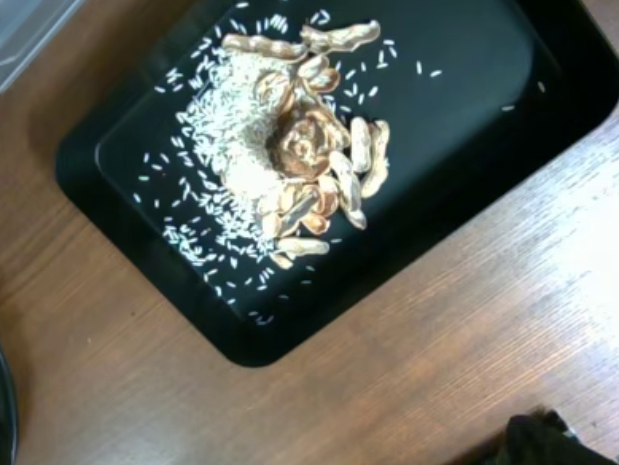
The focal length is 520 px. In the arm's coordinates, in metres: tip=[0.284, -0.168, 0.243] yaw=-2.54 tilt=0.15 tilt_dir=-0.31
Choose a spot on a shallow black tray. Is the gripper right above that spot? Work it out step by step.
Shallow black tray: at (495, 26)
Going straight down, the gripper lands at: (288, 187)
Offset right in the image ≈ 0.114 m
Offset up in the image ≈ 0.094 m
Image right, in the arm's axes = (cos(yaw), sin(yaw)) = (cos(-2.54), sin(-2.54)) = (-0.824, -0.566)
Image up, in the arm's axes = (-sin(yaw), cos(yaw)) = (0.566, -0.824)
Move = offset right × image right + offset up × image up = 0.114 × (-0.824, -0.566) + 0.094 × (0.566, -0.824) = (-0.041, -0.142) m
New position = tip + move = (0.284, -0.168) + (-0.041, -0.142) = (0.243, -0.310) m
Length of the move = √((-0.041)² + (-0.142)²) = 0.148 m
Lined up (within 0.02 m)? 0.148 ≥ 0.02, so no
